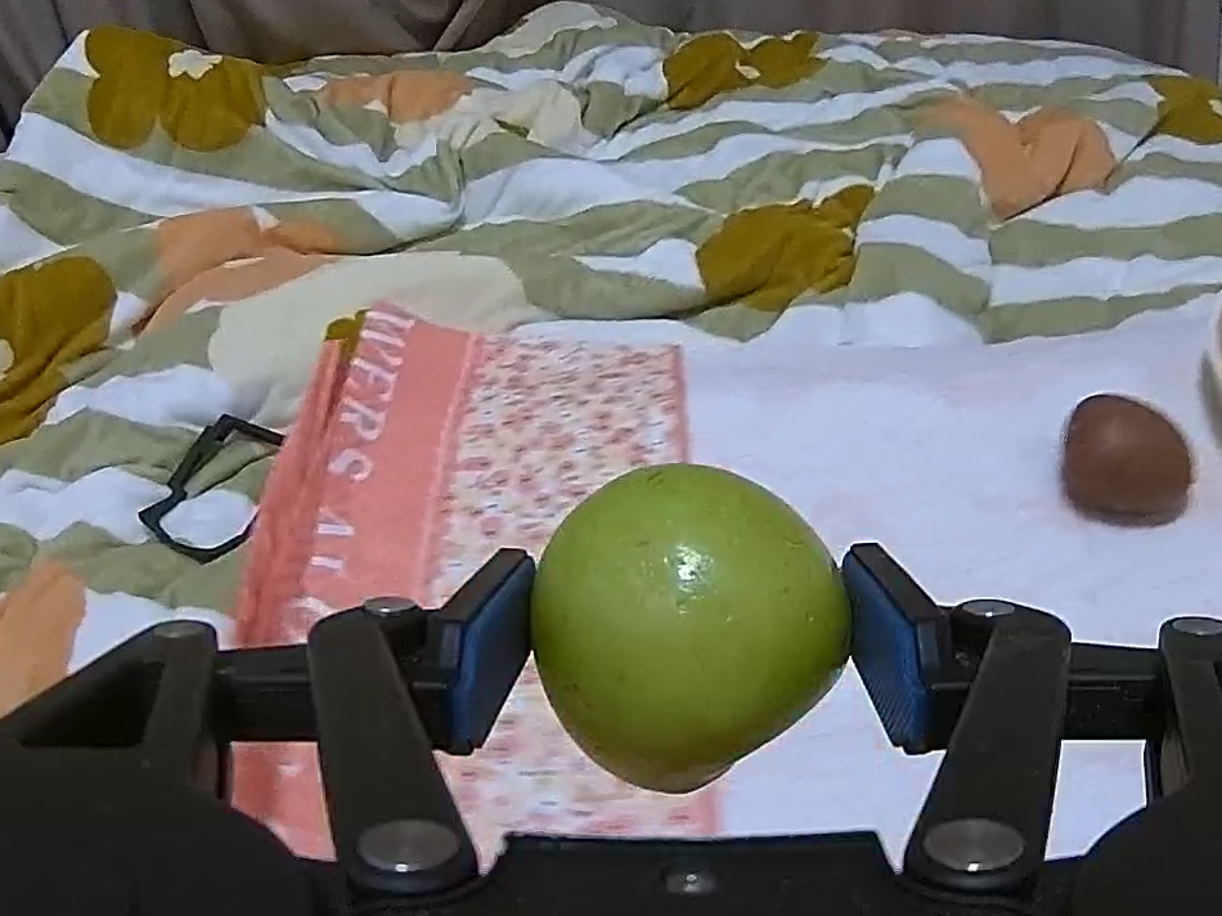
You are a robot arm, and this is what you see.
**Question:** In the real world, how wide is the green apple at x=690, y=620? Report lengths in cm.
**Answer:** It measures about 4.6 cm.

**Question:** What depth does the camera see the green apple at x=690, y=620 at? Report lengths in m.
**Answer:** I'd estimate 0.125 m.

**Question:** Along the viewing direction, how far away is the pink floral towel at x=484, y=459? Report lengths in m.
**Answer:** The depth is 0.440 m.

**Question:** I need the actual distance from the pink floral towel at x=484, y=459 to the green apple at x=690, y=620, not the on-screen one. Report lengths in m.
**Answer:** They're about 0.329 m apart.

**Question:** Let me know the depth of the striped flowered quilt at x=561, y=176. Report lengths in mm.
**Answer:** Estimated at 991 mm.

